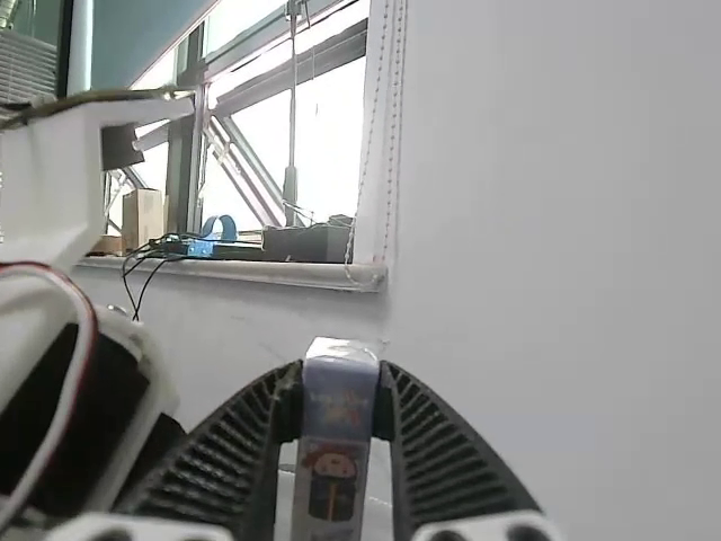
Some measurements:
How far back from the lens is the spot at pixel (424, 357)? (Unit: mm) I'd say 576 mm.
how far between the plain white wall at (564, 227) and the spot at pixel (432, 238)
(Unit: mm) 161 mm
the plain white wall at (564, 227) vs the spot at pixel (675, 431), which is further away the plain white wall at (564, 227)
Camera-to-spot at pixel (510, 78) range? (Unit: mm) The camera is 526 mm from the spot at pixel (510, 78).
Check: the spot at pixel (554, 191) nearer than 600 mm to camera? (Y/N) Y
